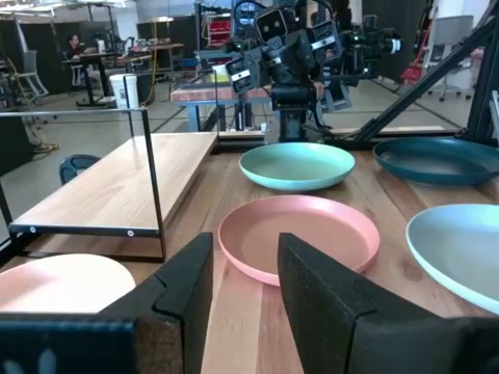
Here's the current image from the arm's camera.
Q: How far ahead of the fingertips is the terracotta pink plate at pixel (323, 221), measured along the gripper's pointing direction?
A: Estimated 320 mm.
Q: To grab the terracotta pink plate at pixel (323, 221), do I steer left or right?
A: Right for the terracotta pink plate at pixel (323, 221).
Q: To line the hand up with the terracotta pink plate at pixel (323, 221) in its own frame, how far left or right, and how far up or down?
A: It's 132 mm to the right and 142 mm down in the gripper's frame.
